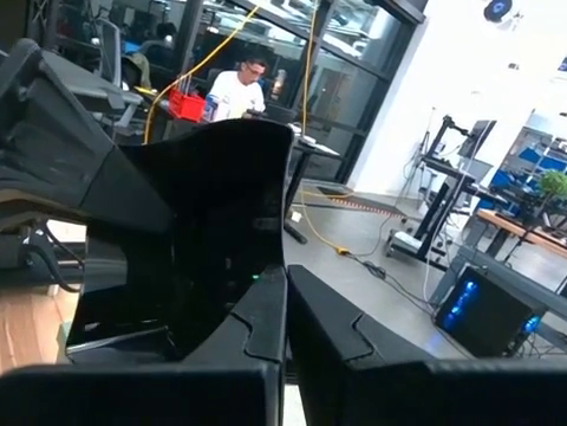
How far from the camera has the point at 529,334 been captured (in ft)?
8.12

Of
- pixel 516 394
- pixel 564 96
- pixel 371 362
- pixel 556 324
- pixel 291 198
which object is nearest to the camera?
pixel 516 394

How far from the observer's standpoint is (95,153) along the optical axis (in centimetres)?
13.6

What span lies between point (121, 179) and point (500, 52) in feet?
19.00

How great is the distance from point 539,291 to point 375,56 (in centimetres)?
350.4

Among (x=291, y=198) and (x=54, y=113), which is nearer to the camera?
(x=54, y=113)

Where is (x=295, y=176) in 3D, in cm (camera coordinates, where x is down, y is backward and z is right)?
(-32.8, -350.2, 10.4)

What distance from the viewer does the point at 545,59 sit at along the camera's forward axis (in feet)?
15.77

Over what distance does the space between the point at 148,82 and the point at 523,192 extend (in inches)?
117.06

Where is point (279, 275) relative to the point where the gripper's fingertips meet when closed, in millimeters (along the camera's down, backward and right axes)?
(-3, 14, -3)

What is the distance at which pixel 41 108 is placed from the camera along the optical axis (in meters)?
0.13

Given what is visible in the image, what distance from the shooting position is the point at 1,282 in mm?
413

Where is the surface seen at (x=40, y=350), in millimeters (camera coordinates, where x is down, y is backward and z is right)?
(143, -374, -253)

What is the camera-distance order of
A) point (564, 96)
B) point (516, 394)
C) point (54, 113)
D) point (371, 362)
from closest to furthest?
point (516, 394), point (371, 362), point (54, 113), point (564, 96)

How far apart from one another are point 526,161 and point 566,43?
4.615 ft

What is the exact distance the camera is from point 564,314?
2497 millimetres

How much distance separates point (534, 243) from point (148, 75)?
9.984 feet

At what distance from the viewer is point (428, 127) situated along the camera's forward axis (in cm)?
515.8

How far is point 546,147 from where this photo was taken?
186.38 inches

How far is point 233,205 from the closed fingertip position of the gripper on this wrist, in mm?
43

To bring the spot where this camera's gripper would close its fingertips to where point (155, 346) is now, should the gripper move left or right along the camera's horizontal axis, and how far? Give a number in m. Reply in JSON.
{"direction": "left", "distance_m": 0.049}

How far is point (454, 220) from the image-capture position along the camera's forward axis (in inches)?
151.50

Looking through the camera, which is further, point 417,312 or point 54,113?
point 417,312

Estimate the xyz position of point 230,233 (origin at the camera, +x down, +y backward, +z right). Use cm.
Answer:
(0.8, -13.9, -2.0)

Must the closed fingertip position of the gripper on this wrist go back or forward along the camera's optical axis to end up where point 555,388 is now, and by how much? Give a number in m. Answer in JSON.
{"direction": "back", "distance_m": 0.073}

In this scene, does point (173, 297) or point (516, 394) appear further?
point (173, 297)

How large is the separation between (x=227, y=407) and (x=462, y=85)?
5.70 metres
